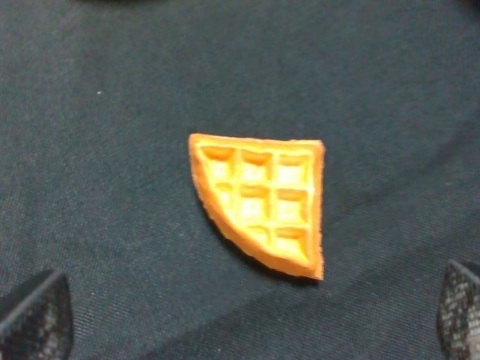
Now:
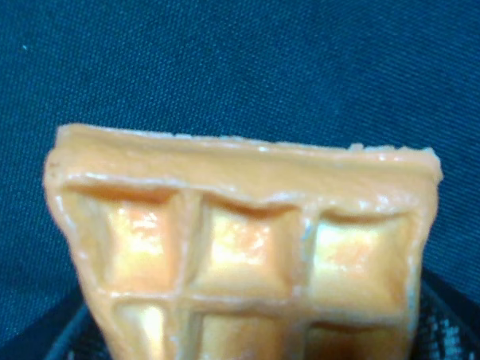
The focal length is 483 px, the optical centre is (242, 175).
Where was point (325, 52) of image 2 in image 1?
[292, 90]
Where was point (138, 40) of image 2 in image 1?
[174, 86]
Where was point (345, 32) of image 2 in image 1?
[303, 78]
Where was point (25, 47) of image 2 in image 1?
[99, 92]
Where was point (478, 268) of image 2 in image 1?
[406, 225]
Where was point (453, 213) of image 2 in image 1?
[384, 188]
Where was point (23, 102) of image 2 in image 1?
[96, 127]
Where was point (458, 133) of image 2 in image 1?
[380, 136]
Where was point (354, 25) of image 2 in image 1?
[309, 74]
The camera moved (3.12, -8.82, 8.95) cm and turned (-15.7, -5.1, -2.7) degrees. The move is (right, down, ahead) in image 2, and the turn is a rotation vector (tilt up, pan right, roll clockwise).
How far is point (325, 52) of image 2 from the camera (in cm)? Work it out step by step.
Same point in image 1: (292, 90)
Lens distortion: small
Corrected for the turn = (292, 90) rotated by (15.7, 5.1, 2.7) degrees = (351, -56)
Parallax in y = -56 - 52 = -108 px
Pixels from centre = -56 - 175 = -231 px
Depth = (focal length * move down - pixels from centre * move ahead) / parallax = (483 * (-8.82) - (-231) * 8.95) / (-108) = (-4260.06 - (-2067.45)) / (-108) = -2192.61 / (-108) = 20.3 cm
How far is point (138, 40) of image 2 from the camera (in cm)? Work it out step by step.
Same point in image 1: (174, 86)
Lens distortion: small
Corrected for the turn = (174, 86) rotated by (15.7, 5.1, 2.7) degrees = (221, -63)
Parallax in y = -63 - 40 = -103 px
Pixels from centre = -63 - 175 = -238 px
Depth = (focal length * move down - pixels from centre * move ahead) / parallax = (483 * (-8.82) - (-238) * 8.95) / (-103) = (-4260.06 - (-2130.1)) / (-103) = -2129.96 / (-103) = 20.7 cm
